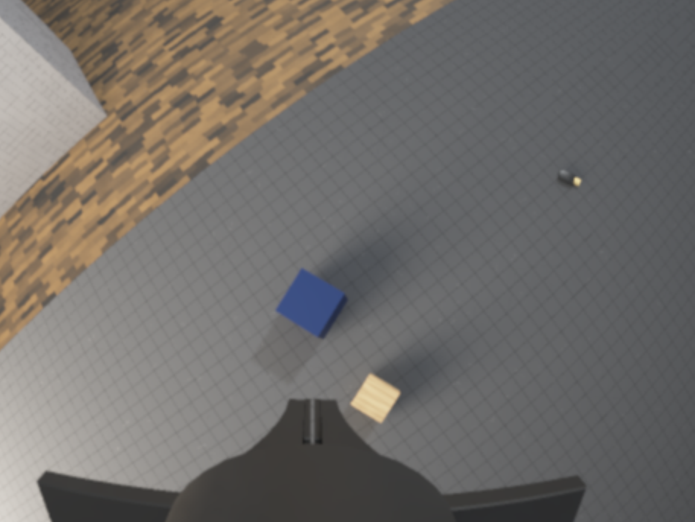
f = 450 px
<question>Quick one: depth of the point at (534, 283)? Give it in centimeters. Round it. Number only.</question>
<answer>44</answer>
<question>Let me know the depth of the point at (653, 157). Give it in centimeters. Round it. Number only.</question>
<answer>46</answer>
<question>Camera distance of the plug at (568, 178)? Give it in centimeters. Round it. Number only.</question>
<answer>45</answer>
<question>Not the pixel distance, the real one: how far is the block at (376, 397) from the plug at (568, 178)? Give it in centimeters. Round it. Number only.</question>
<answer>31</answer>
<question>is the block at (376, 397) closer than 90 cm to the camera
Answer yes or no.</question>
<answer>Yes</answer>
<question>What's the spatial distance between the point at (653, 157) and the point at (533, 213)? Give it in centimeters. Round it. Number only.</question>
<answer>20</answer>
<question>Estimate the camera's range to the point at (502, 233). Give it in centimeters. Round it. Number only.</question>
<answer>45</answer>
